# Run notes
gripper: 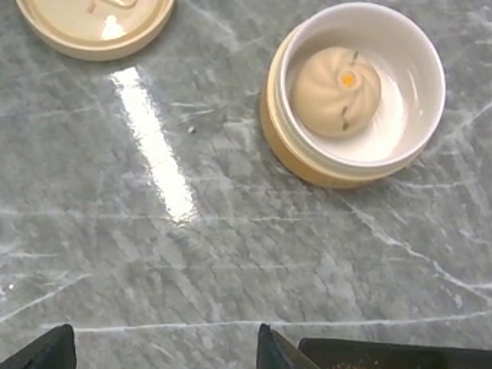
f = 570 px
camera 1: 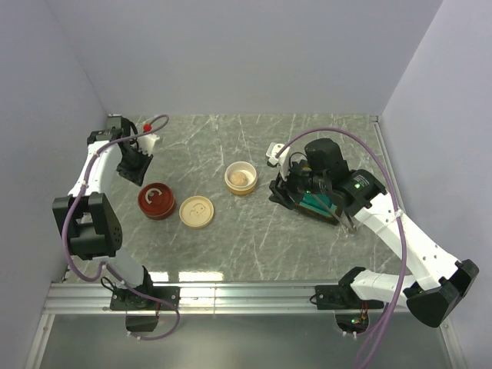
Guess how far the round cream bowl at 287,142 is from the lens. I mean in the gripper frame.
around 37.0 centimetres
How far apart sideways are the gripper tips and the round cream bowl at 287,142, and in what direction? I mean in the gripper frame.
7.1 centimetres to the right
